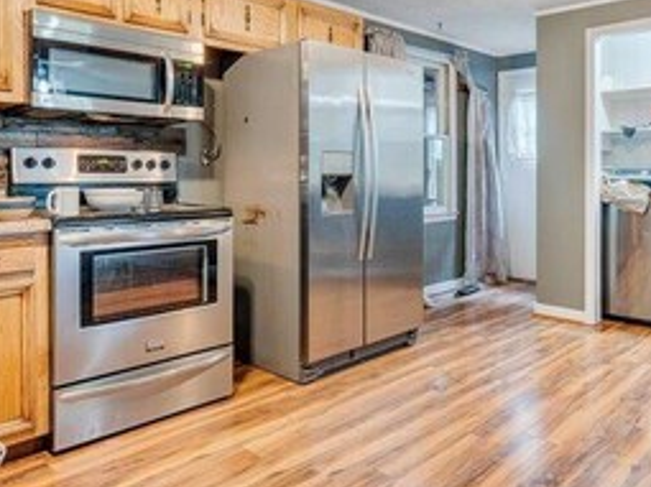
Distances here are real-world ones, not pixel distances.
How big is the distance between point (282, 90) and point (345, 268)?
104 cm

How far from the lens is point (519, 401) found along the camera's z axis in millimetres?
2962

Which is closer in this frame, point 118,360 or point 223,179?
point 118,360

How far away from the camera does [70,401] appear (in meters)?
2.68

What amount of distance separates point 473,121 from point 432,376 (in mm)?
2858

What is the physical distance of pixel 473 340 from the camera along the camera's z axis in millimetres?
4027

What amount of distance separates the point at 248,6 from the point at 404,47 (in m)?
1.61

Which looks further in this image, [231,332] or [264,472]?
[231,332]

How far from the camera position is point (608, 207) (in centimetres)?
418

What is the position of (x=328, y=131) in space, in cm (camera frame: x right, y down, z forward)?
(4, -62, 326)

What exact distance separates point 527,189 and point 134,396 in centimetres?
435

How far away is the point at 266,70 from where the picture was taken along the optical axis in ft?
10.9

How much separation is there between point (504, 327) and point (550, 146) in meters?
1.40

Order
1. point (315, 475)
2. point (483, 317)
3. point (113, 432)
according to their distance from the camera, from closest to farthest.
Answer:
point (315, 475) < point (113, 432) < point (483, 317)

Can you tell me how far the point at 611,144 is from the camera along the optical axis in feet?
15.7

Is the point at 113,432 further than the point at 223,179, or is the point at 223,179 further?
the point at 223,179

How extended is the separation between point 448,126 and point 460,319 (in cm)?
179

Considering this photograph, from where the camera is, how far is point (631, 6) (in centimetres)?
382

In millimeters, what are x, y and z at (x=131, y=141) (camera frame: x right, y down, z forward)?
(-1014, -581, 3443)

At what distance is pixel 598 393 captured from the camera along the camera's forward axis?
299 centimetres

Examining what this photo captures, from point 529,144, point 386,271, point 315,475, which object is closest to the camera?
point 315,475

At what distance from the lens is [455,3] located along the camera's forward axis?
425 cm

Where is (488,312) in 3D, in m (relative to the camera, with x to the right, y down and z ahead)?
(1.34, 0.52, 4.76)
